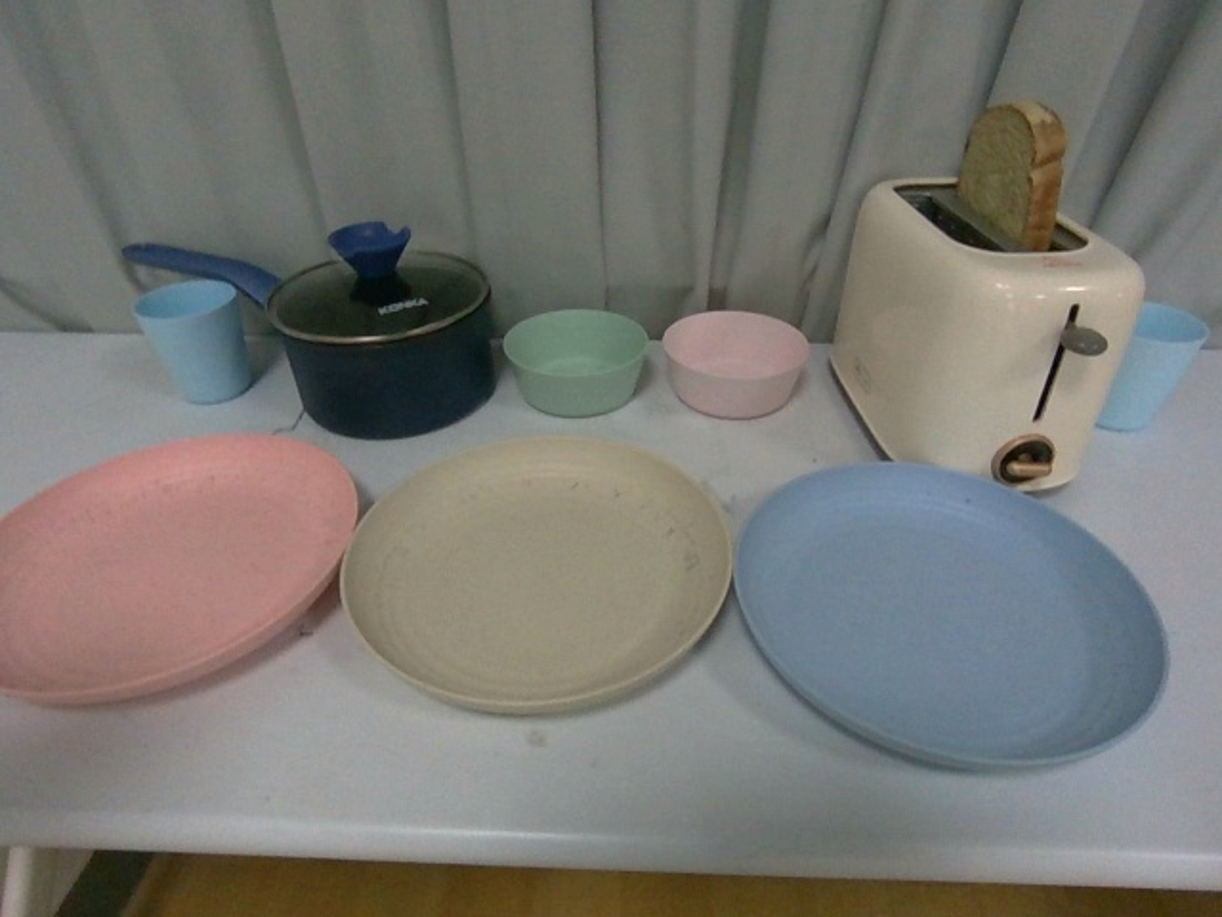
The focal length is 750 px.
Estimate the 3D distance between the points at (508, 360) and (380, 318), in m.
0.104
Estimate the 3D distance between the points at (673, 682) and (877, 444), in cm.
26.8
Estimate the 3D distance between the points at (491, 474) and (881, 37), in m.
0.417
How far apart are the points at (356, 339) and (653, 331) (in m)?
0.241
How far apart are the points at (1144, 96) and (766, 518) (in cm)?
44.0
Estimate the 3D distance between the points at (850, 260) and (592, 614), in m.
0.380
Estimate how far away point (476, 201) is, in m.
0.606
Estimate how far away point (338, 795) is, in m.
0.353
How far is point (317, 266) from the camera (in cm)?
61.1
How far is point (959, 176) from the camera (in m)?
0.561
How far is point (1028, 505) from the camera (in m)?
0.484
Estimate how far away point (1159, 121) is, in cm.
54.8
